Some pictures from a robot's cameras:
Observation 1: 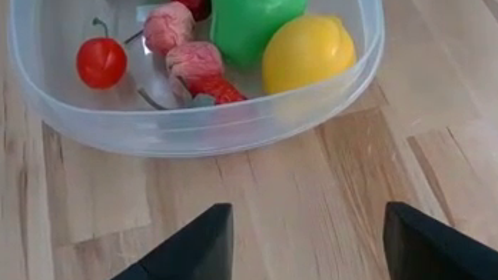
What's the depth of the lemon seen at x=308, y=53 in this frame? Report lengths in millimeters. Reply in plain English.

The lemon seen at x=308, y=53 sits about 212 mm away.

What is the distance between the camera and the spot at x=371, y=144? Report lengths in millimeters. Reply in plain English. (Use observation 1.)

The spot at x=371, y=144 sits about 233 mm away.

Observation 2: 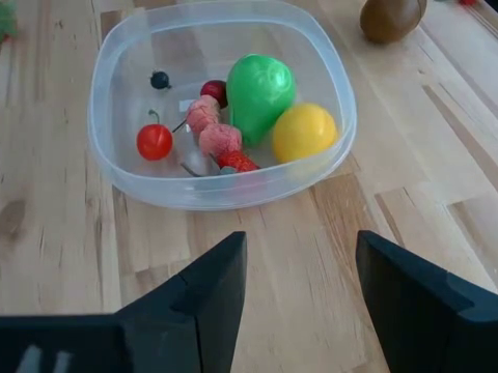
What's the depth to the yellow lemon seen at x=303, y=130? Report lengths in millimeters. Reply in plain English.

It's 214 mm away.

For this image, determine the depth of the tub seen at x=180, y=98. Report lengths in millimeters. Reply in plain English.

Roughly 281 mm from the viewpoint.

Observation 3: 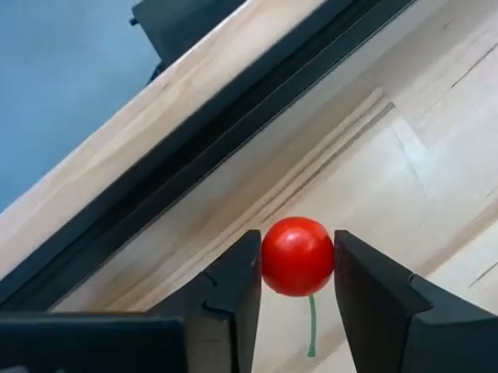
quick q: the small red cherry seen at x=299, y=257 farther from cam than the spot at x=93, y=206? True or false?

False.

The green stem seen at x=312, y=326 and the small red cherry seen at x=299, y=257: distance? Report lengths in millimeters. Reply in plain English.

59 mm or so.

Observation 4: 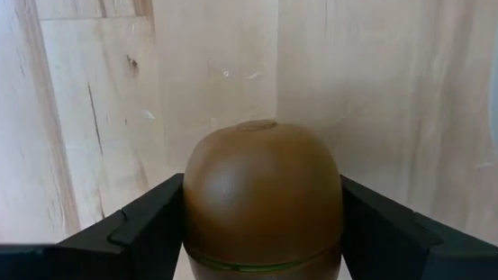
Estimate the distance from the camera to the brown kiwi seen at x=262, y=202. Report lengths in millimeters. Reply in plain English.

I'd estimate 78 mm.

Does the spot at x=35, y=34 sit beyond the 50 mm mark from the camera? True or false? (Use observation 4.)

True.

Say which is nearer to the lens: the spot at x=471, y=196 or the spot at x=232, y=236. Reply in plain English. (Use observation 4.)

The spot at x=232, y=236 is the nearer one.

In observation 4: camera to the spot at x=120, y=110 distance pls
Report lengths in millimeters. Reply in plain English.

Somewhere near 108 mm.

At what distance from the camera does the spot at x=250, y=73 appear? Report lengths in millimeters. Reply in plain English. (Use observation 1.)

Estimated at 247 mm.

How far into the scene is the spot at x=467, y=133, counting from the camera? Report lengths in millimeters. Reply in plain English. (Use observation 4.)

It's roughly 105 mm from the lens.

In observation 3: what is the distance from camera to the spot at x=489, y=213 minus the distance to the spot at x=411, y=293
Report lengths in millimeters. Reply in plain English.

Something like 71 mm.

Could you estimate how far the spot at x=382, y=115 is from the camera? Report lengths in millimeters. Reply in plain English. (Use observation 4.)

104 mm from the camera.

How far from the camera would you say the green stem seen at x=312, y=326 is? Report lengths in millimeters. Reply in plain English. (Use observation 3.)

I'd estimate 141 mm.

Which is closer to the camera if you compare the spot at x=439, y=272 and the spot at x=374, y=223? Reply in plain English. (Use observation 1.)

The spot at x=439, y=272, by the look of it.

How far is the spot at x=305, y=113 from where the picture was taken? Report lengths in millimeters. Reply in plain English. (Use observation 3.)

Close to 133 mm.

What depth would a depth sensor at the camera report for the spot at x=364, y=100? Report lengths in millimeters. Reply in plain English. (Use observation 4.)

103 mm, roughly.

